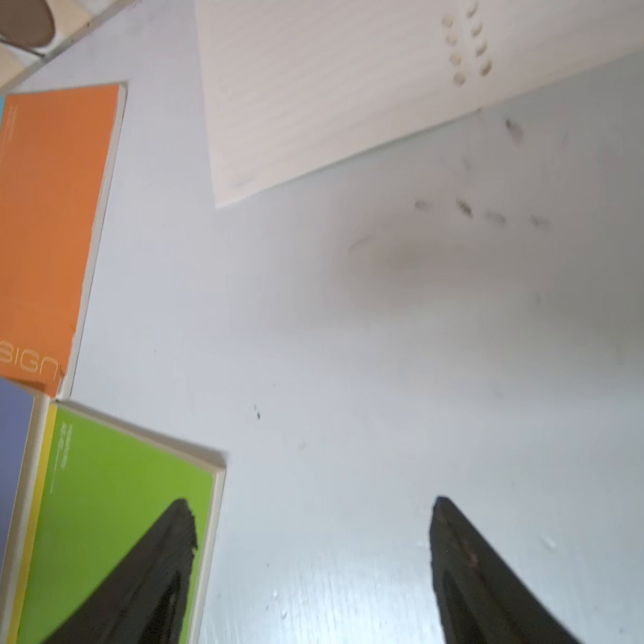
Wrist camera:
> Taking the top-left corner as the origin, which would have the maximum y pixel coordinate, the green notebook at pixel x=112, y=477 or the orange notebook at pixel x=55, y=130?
the green notebook
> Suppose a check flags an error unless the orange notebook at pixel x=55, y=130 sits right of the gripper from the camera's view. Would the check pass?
no
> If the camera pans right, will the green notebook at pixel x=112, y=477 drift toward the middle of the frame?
no
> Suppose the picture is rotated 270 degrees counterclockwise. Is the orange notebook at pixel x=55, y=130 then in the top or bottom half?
top
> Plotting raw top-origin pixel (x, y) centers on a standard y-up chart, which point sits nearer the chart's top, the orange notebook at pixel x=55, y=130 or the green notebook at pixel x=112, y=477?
the green notebook
